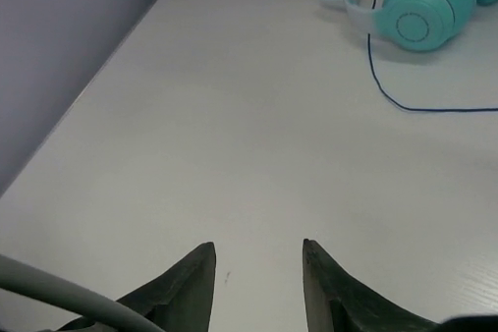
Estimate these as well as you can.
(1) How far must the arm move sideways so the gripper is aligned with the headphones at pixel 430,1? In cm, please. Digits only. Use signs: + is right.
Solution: 15.2
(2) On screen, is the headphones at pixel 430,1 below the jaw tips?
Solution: no
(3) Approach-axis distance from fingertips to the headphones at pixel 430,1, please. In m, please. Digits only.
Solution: 0.285
